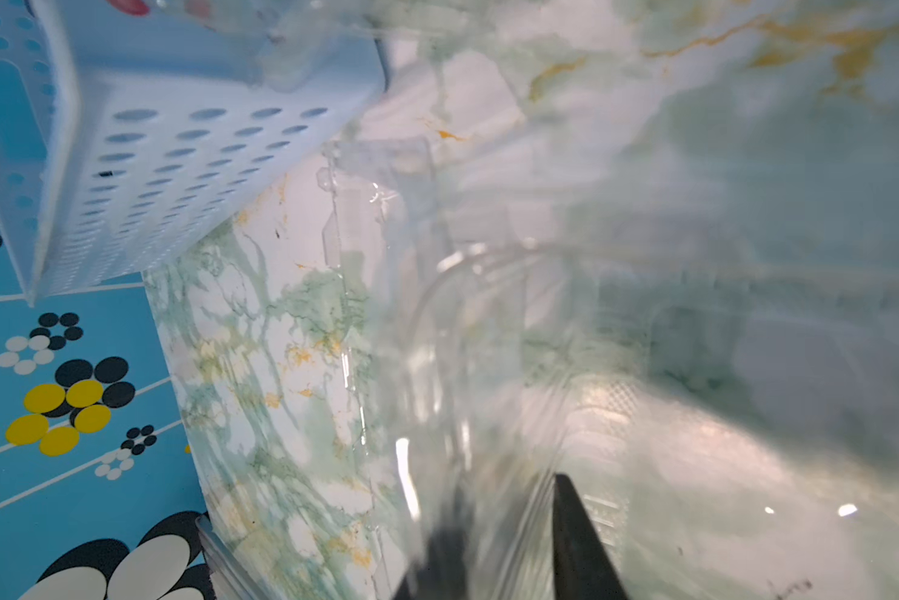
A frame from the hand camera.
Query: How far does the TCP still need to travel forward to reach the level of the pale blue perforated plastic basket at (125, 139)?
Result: About 4.7 cm.
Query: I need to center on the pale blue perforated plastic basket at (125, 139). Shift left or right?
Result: Left.
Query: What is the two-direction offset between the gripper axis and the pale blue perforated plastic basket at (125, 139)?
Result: 10.0 cm to the left / 6.8 cm up.
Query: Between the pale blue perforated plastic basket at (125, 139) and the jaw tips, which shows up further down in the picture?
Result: The jaw tips.
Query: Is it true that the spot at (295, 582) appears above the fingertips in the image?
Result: No.
